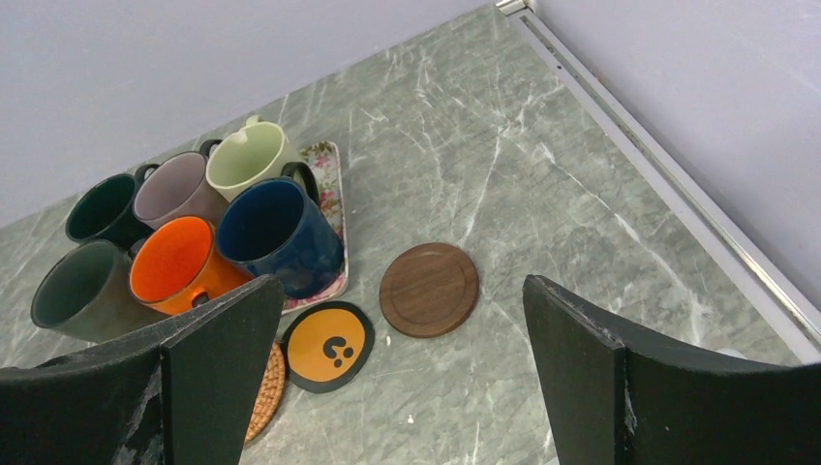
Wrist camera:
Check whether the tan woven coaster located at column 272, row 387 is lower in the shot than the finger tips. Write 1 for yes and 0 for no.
1
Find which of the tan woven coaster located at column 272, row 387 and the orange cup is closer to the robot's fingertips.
tan woven coaster
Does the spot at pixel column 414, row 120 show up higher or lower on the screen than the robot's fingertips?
higher
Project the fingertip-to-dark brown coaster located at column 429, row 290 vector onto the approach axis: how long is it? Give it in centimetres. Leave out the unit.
11.6
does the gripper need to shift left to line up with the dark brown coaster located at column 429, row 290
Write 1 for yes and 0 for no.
0
